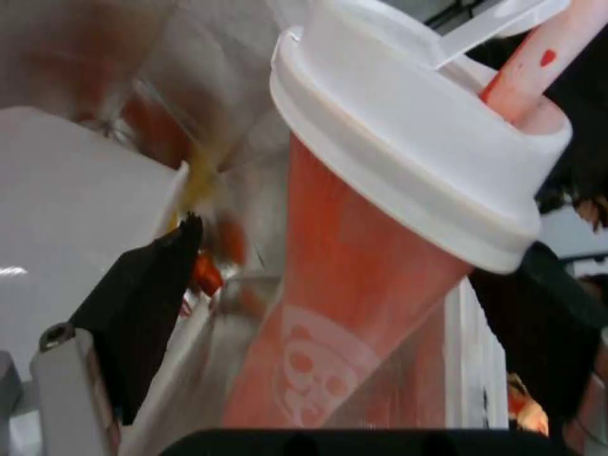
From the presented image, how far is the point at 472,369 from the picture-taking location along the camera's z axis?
18.3 cm

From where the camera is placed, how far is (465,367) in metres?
0.184

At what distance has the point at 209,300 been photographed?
38.5cm
